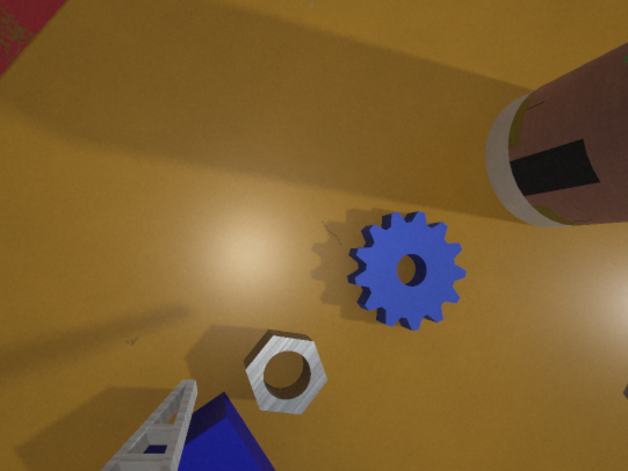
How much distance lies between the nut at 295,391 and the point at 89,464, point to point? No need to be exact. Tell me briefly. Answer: About 75 millimetres.
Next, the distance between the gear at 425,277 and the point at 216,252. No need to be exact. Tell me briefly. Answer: About 81 millimetres apart.
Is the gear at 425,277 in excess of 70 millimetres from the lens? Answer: yep
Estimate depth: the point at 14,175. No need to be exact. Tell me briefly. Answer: Close to 147 millimetres.
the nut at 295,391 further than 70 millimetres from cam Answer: yep
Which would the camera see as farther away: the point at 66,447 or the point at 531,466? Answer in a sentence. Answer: The point at 531,466 is further.
